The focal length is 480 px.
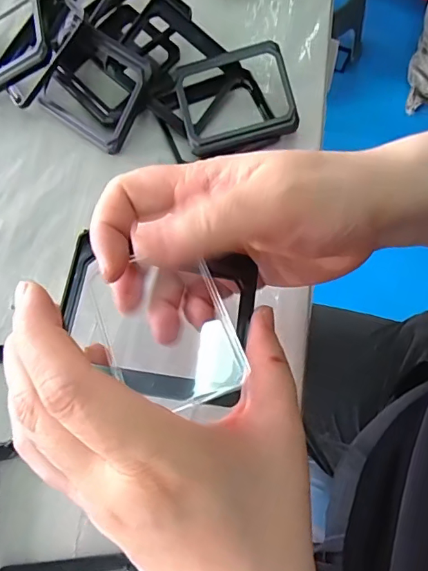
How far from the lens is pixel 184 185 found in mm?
197

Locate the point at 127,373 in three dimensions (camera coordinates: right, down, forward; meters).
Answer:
(-0.035, 0.035, 0.190)

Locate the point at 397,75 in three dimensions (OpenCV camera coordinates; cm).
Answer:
(50.3, -57.4, 131.5)

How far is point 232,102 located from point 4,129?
17.3 cm

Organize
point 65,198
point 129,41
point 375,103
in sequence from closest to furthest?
point 65,198
point 129,41
point 375,103

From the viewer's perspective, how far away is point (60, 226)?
1.086 feet

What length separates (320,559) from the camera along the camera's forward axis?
34.6cm

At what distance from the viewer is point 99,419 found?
140 mm

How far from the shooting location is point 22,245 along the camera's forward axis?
12.90 inches

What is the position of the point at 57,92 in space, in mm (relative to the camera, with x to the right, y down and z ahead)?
(-118, -146, 367)

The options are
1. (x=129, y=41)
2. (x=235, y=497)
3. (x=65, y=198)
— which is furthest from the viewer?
(x=129, y=41)

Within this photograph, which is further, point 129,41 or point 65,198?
point 129,41

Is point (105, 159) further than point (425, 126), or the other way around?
point (425, 126)

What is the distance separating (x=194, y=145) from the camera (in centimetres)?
34.1

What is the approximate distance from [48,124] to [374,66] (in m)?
1.21

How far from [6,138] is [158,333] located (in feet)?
0.78

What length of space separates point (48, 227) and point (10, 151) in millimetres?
73

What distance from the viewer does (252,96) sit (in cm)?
37.0

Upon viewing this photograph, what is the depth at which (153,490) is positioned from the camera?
5.67 inches

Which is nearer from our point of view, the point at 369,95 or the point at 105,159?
the point at 105,159

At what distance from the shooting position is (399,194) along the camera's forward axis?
0.19m

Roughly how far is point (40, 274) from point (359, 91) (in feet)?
3.99

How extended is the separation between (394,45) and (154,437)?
4.823 ft
